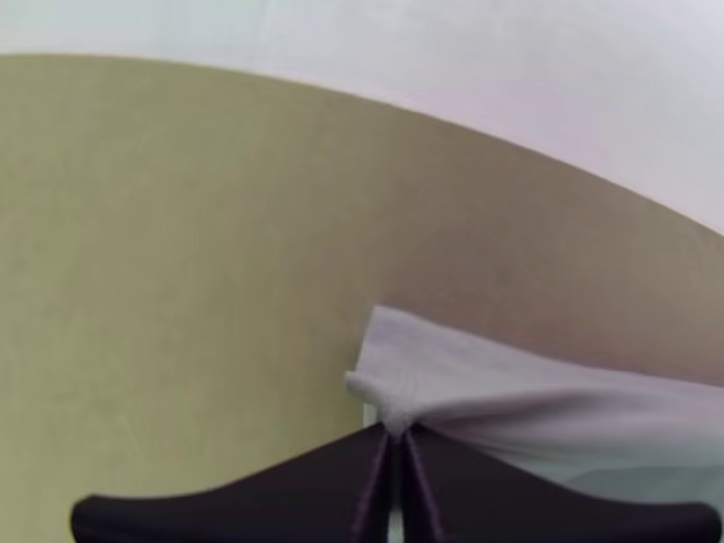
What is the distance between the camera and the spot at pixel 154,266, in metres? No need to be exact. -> ~0.19 metres
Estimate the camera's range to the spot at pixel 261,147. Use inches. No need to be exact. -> ~9 inches
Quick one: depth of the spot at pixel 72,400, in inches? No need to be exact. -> ~6 inches
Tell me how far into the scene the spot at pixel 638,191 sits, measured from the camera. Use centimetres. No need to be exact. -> ~32 centimetres
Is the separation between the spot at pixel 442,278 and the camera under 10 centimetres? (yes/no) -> no
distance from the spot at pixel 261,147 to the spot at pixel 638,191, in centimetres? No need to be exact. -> ~28 centimetres
